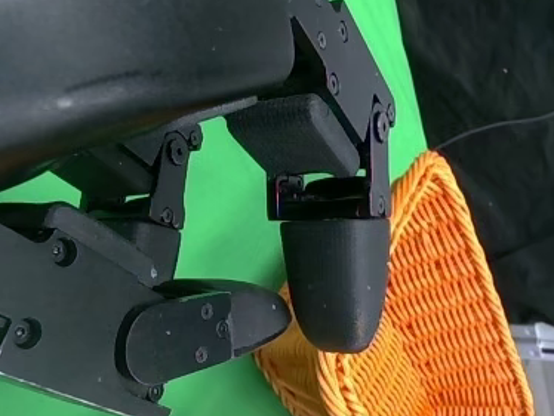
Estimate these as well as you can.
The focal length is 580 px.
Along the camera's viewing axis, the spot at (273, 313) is 13.3 centimetres out.
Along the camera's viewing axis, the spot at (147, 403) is 10.1 centimetres out.
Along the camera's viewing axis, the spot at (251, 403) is 34.8 centimetres out.
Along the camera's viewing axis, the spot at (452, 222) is 40.5 centimetres out.
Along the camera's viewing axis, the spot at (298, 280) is 14.4 centimetres out.
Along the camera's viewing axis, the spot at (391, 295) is 45.1 centimetres out.
